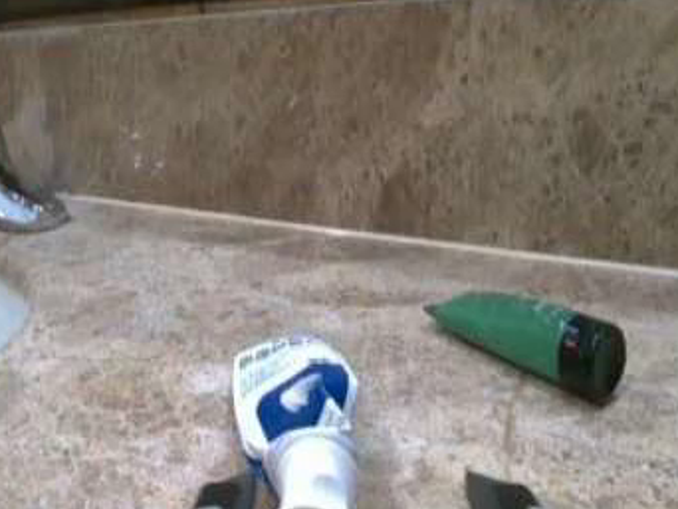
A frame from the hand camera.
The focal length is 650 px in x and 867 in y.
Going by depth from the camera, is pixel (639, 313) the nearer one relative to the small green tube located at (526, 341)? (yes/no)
no
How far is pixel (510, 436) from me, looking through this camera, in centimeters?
About 26.0 cm.
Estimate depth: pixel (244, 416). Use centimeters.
That's 24.5 cm.
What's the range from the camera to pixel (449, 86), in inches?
Maybe 16.6 in.
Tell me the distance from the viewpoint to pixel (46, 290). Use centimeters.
Maybe 43.7 cm.
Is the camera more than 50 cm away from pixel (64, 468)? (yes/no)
no
